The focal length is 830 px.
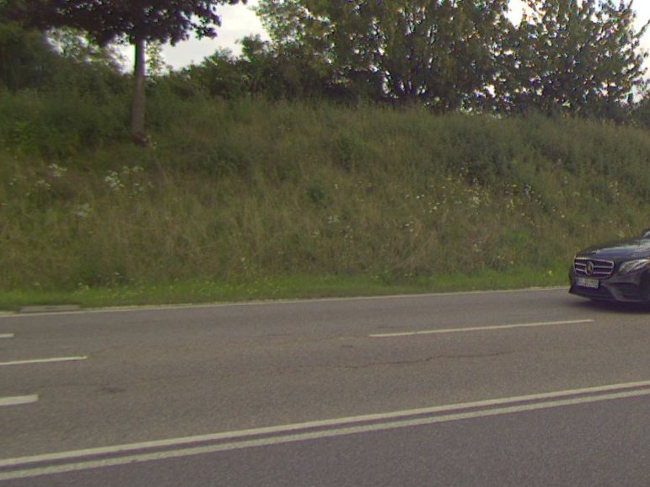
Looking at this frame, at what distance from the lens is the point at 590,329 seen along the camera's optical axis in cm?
917

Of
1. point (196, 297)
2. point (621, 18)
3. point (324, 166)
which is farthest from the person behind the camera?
point (621, 18)

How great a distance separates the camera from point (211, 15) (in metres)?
20.8

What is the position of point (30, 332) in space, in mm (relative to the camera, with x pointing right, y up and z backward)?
(-3027, -886, -9774)

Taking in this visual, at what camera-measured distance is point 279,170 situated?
2008cm

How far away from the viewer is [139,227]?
1723 cm

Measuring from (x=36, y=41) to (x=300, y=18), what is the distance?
8020mm

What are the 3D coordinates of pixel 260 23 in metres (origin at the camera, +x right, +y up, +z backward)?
(-2.01, 6.95, -27.88)

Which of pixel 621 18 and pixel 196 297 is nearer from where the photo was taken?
pixel 196 297

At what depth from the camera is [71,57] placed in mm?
26904

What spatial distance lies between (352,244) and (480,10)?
12904mm

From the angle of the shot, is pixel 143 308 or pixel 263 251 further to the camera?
pixel 263 251

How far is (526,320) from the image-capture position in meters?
9.89

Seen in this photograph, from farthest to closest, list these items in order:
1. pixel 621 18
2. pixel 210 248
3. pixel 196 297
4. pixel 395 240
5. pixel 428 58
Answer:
pixel 428 58, pixel 621 18, pixel 395 240, pixel 210 248, pixel 196 297

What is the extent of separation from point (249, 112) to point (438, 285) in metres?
9.82

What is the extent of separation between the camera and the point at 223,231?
56.6 ft

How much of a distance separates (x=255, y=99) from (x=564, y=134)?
8.81 metres

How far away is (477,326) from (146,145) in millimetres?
12252

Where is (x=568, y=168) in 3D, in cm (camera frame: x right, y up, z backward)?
(662, 195, -2192)

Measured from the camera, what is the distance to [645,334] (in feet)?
28.7

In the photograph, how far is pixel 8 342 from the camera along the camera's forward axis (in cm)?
930

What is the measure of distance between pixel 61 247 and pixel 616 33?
21.2m

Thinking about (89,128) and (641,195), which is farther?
(641,195)
